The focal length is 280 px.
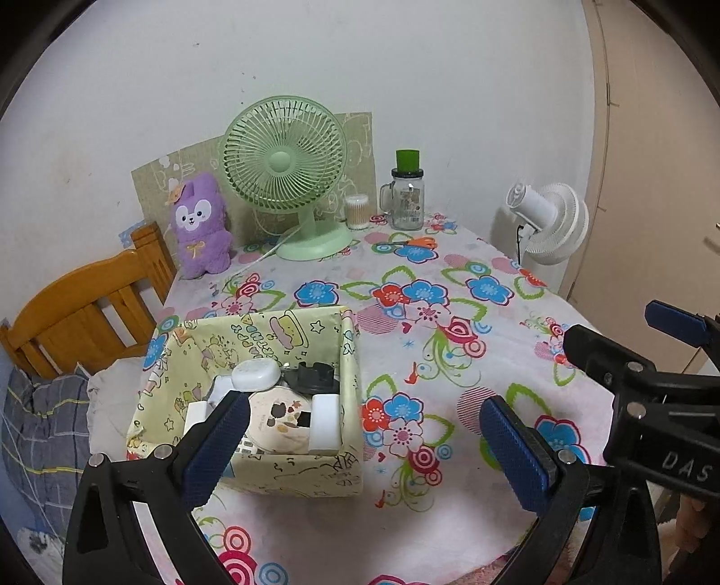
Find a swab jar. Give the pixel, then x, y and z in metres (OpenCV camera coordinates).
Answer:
[357, 212], at (-0.013, -0.239, 0.615)

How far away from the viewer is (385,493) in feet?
0.688

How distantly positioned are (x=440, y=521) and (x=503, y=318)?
29.0cm

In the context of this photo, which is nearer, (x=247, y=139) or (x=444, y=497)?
(x=444, y=497)

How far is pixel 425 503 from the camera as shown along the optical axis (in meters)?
0.199

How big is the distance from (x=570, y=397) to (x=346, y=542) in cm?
29.3

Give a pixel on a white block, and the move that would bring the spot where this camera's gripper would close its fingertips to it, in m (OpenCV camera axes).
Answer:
(326,421), offset (-0.029, 0.055, 0.087)

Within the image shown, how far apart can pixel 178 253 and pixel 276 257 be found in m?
0.231

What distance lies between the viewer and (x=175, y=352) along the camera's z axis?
9.52 inches

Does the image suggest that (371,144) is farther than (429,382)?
Yes

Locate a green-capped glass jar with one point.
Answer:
(407, 194)

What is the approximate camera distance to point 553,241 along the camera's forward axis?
2.187 ft

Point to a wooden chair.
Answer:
[81, 311]

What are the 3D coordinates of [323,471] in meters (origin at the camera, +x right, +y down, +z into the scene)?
(-0.024, 0.097, 0.150)

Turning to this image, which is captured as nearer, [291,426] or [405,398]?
[291,426]

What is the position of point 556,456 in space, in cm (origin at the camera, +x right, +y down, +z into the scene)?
(6.0, 4.4, 6.2)

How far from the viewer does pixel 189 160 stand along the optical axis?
18.17 inches

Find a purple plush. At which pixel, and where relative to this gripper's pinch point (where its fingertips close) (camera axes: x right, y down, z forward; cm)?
[200,225], offset (-33.5, -21.9, 35.2)

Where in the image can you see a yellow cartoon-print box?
(275, 326)

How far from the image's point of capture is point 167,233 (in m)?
0.536

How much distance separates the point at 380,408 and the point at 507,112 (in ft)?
3.016

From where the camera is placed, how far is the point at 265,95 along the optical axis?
0.439m

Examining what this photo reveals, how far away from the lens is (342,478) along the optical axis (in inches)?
6.49
